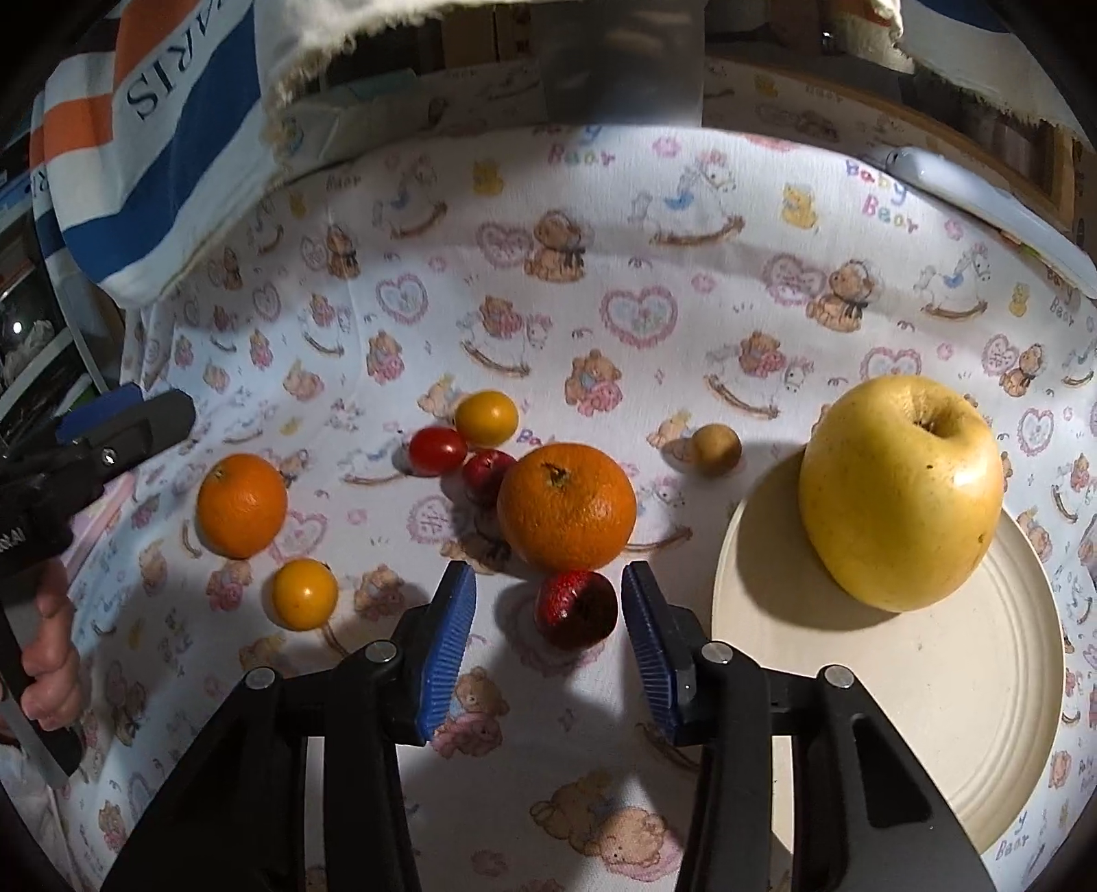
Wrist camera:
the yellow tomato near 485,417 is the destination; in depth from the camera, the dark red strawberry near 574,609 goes farther
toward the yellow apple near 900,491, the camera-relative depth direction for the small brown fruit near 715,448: closer
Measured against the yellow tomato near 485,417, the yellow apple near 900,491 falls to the right in the image.
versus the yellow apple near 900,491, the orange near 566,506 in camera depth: farther
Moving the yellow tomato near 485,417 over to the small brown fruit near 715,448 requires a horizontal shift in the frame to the right.
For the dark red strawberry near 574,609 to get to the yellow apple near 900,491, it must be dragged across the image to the right.
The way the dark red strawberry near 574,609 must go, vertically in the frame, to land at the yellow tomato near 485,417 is up.
